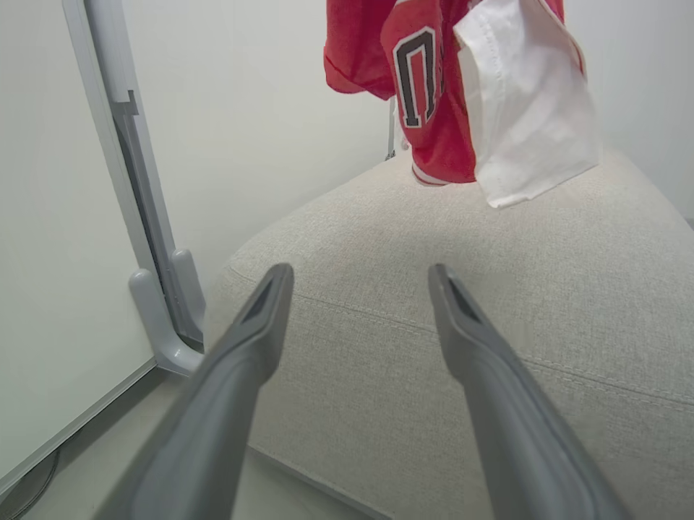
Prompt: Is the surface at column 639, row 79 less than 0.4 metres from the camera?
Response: no

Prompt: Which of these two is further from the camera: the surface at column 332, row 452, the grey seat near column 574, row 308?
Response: the surface at column 332, row 452

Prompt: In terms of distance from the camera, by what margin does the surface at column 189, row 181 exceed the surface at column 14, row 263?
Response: approximately 0.200 metres

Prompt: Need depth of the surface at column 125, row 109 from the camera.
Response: approximately 0.509 metres

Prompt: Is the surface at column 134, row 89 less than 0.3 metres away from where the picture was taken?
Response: no

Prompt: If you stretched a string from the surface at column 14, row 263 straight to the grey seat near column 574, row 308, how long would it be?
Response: approximately 0.597 metres

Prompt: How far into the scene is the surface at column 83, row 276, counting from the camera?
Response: approximately 0.505 metres

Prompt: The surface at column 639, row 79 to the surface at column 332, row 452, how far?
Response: approximately 1.276 metres

